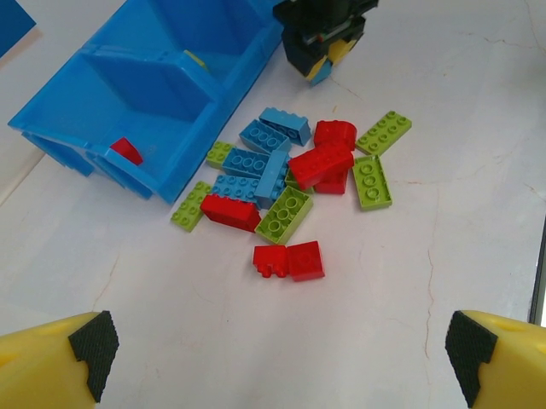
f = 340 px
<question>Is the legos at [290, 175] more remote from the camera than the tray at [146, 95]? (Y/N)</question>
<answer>N</answer>
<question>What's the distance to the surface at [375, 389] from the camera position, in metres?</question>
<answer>I'd say 0.275 metres.</answer>
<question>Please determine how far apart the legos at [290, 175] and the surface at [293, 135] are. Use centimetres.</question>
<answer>Close to 6.4 centimetres.</answer>
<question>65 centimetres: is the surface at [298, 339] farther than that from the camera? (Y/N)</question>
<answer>N</answer>
